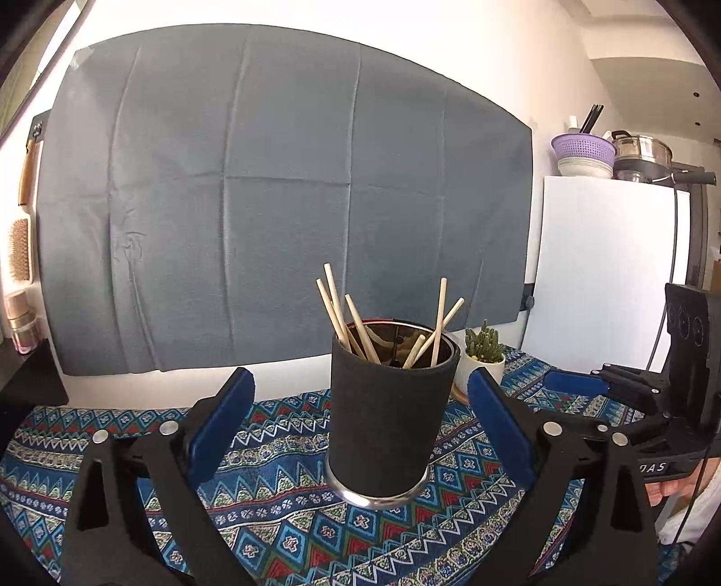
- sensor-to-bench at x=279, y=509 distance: 195 millimetres.
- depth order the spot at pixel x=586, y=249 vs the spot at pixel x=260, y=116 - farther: The spot at pixel x=586, y=249.
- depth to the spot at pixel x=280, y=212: 404 millimetres.
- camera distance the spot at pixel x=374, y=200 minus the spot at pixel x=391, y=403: 280 millimetres.
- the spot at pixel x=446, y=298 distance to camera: 607 millimetres.
